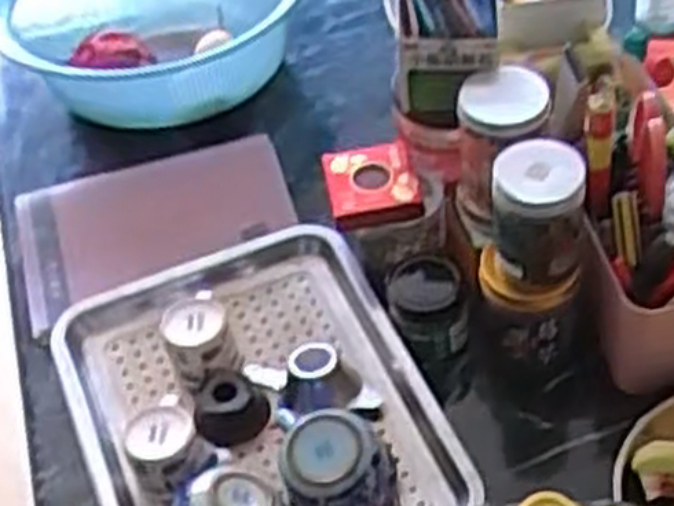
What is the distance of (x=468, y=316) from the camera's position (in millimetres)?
908

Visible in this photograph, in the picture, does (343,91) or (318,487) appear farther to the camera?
(343,91)

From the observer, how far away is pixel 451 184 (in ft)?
3.227

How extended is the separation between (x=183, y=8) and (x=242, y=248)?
1.392ft

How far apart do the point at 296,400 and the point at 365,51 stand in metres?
0.514

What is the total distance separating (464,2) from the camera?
0.874m

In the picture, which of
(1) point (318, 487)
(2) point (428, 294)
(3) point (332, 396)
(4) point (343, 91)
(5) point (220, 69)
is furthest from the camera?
(4) point (343, 91)

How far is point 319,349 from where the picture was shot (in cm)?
90.4

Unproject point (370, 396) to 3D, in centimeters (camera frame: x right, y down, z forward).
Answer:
(2.7, 11.7, 89.5)

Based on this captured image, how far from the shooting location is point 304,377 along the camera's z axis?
89.0cm

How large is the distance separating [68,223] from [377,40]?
393mm

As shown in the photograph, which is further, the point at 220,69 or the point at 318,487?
the point at 220,69

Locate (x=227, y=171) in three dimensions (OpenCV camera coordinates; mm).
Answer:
(-108, -81, 1156)

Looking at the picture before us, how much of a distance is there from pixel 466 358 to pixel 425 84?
0.764 ft

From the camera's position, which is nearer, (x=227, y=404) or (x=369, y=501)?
(x=369, y=501)

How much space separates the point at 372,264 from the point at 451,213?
0.292 feet

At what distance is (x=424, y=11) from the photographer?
0.954 metres

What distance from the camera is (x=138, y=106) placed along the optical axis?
1.166 meters

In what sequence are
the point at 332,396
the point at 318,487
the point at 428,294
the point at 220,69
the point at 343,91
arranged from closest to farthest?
the point at 318,487 → the point at 332,396 → the point at 428,294 → the point at 220,69 → the point at 343,91

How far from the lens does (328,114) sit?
4.051 feet

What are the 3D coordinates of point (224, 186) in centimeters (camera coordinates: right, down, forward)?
(-11.1, -6.6, 115.4)

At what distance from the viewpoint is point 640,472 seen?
0.819 m

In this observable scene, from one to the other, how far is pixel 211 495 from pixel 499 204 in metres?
0.301
